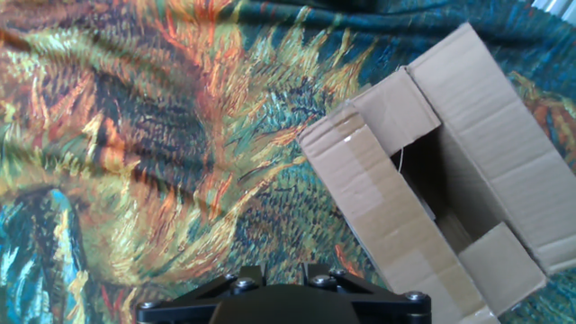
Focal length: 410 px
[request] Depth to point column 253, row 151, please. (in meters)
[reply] 0.48 m
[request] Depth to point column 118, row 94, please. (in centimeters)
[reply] 49 cm
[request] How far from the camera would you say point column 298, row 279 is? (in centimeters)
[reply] 47 cm
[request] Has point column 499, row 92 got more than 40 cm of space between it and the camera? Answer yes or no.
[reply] No
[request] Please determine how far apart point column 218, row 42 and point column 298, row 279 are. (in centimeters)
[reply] 30 cm
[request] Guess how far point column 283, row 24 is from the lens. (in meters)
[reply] 0.48 m
